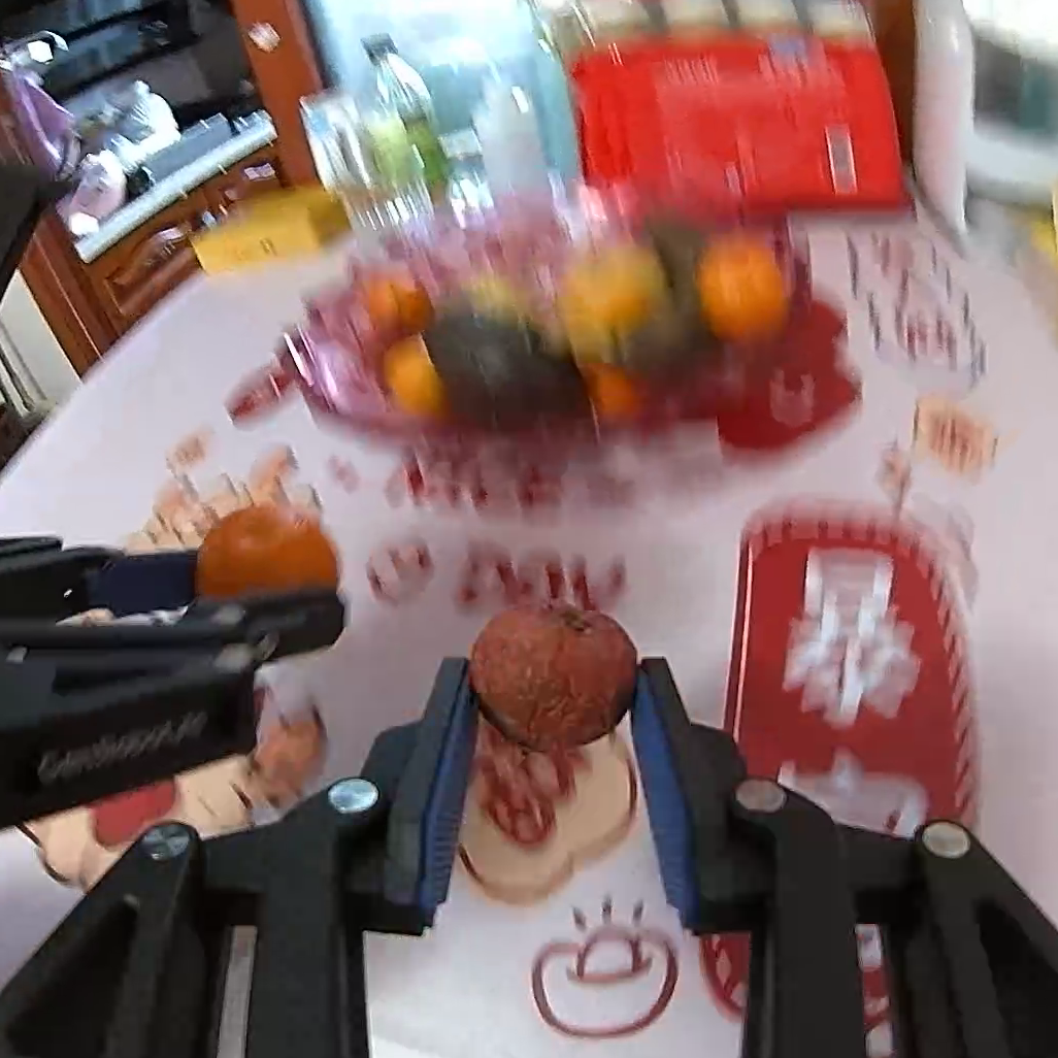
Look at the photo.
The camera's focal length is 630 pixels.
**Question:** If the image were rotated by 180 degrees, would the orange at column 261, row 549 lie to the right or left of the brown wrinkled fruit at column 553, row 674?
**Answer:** right

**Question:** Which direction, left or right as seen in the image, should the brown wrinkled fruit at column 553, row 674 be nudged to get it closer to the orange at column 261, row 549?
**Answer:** left

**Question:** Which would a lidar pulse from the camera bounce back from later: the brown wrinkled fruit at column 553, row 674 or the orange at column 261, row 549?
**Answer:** the orange

